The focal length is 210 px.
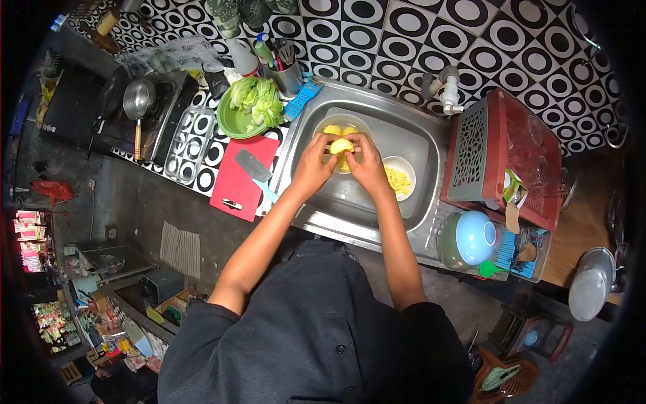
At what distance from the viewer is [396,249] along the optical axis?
0.409 m

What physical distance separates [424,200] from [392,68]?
17.62 inches

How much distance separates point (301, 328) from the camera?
214 mm

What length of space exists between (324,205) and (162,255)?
1793 mm

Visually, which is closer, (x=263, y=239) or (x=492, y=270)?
(x=263, y=239)

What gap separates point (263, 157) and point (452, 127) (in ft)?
2.178

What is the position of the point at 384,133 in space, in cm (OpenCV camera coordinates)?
(20.0, -19.7, 61.4)

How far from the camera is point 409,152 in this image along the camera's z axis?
0.604 meters

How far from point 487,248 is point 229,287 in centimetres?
72.7

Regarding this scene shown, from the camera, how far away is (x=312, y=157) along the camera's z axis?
39.3cm

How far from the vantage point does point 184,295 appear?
4.131 ft

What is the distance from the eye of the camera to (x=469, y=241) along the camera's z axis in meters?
0.500

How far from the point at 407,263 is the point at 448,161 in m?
0.394

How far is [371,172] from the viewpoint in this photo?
1.323 ft

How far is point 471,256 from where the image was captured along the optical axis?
1.666 ft

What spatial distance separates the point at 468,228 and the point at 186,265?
76.34 inches

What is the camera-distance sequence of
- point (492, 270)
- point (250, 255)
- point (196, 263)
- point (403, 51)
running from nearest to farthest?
point (250, 255) < point (403, 51) < point (492, 270) < point (196, 263)

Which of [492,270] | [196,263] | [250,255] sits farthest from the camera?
[196,263]

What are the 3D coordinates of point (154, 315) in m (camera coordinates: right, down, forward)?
(-1.067, 0.769, 0.823)

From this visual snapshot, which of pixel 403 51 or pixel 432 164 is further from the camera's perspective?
pixel 432 164

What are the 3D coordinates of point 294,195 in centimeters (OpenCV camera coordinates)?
(-5.2, -0.1, 40.0)

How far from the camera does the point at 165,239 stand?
1.492 meters
